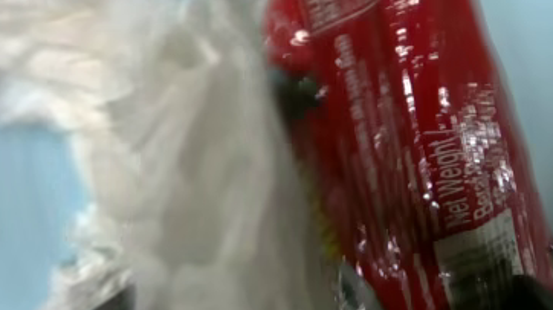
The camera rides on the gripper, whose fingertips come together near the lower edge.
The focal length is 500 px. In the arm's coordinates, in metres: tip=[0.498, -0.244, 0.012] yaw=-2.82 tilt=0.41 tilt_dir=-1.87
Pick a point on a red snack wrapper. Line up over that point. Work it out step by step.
Red snack wrapper: pixel (407, 141)
Spot straight below the gripper: (336, 301)
Error right in the image ~ 0.007 m
Error up in the image ~ 0.034 m
Image right, in the arm's axes = (cos(yaw), sin(yaw)) = (cos(-2.82), sin(-2.82)) = (-0.949, -0.316)
Image up, in the arm's axes = (-sin(yaw), cos(yaw)) = (0.316, -0.949)
Move = error right * image right + error up * image up = 0.007 * (-0.949, -0.316) + 0.034 * (0.316, -0.949) = (0.004, -0.034) m
Target = tip + move = (0.498, -0.244) + (0.004, -0.034) = (0.502, -0.278) m
Length of the move = sqrt(0.004**2 + (-0.034)**2) = 0.034 m
Lined up to begin with (within 0.02 m)? 0.034 >= 0.02, so no
